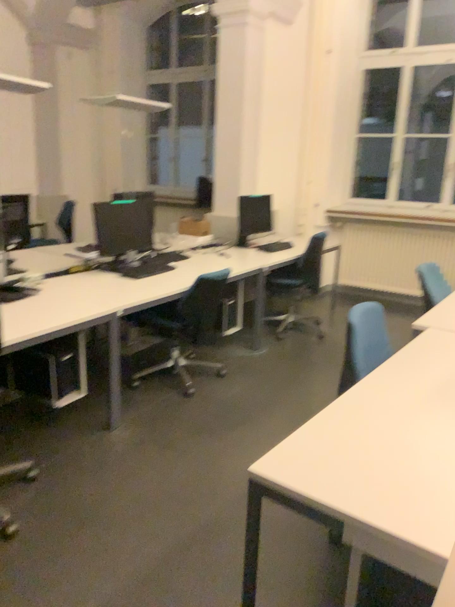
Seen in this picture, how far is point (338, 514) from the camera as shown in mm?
1178

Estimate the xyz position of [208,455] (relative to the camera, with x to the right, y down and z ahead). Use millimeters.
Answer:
(-95, 839, 2680)

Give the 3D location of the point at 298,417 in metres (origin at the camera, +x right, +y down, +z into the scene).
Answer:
(0.45, 0.75, 3.14)

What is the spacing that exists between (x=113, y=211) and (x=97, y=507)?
82.0 inches

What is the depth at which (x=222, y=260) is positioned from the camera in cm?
401

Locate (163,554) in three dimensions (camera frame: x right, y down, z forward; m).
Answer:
(-0.25, 1.02, 1.99)

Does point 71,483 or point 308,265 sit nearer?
point 71,483

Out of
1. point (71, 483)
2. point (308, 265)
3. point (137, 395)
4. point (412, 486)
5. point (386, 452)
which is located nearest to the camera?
point (412, 486)

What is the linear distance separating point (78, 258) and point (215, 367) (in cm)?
139

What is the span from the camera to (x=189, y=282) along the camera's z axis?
3.22 metres

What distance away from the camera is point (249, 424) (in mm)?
3016

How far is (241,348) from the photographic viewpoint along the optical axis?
421 centimetres

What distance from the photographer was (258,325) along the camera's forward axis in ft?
15.5

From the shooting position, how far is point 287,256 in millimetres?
4461

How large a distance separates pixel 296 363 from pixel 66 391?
1808 mm

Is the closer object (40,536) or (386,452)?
(386,452)

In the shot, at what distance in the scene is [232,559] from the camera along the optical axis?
199 centimetres

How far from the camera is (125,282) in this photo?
3.31 metres

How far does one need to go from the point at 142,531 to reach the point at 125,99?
2.89m

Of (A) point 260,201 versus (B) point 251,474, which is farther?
(A) point 260,201

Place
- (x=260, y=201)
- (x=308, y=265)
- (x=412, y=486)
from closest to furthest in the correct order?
(x=412, y=486) → (x=308, y=265) → (x=260, y=201)

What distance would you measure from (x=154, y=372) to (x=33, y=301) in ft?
3.55

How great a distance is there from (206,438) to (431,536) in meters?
1.86
